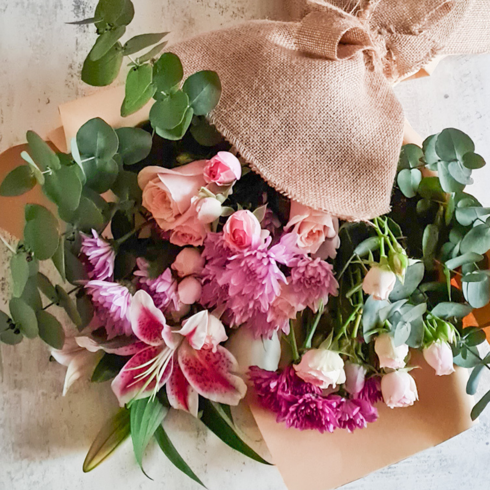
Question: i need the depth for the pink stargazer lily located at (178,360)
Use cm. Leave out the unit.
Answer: 67.3

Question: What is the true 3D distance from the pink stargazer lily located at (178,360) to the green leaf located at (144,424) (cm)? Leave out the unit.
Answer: 7.5

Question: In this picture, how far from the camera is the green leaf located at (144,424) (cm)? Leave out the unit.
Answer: 68.8

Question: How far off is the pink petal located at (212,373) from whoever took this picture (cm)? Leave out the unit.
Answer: 66.4

